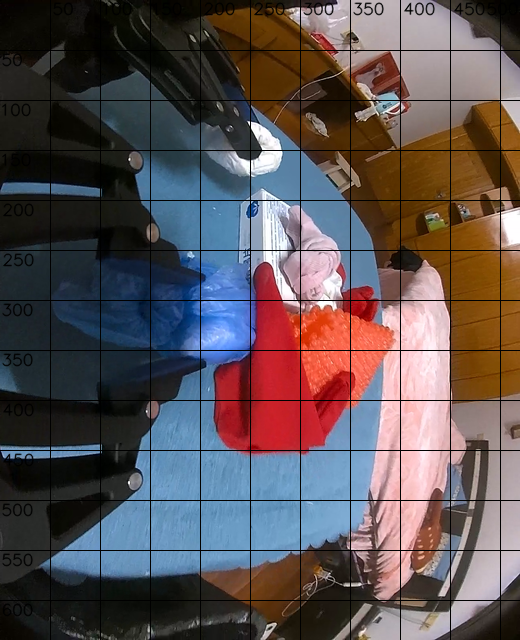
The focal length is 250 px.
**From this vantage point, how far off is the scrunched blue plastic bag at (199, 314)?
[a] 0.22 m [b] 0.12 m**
[b]

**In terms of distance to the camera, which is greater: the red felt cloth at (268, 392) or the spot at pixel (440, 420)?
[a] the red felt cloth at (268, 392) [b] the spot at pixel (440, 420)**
[b]

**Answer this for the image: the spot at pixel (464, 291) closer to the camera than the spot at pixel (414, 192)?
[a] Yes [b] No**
[a]

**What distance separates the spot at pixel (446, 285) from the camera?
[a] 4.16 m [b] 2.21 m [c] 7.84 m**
[b]

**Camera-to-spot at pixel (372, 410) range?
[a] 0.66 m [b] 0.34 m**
[b]

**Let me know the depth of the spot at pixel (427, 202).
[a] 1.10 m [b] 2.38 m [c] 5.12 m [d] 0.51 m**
[b]

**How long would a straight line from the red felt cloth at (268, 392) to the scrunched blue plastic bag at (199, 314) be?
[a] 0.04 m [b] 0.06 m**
[b]

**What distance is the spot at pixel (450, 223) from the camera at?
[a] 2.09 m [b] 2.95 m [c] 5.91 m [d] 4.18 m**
[a]

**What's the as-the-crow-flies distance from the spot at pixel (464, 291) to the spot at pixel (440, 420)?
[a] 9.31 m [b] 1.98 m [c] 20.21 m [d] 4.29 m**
[b]

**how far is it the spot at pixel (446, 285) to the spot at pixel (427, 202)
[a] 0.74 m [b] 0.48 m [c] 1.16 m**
[c]

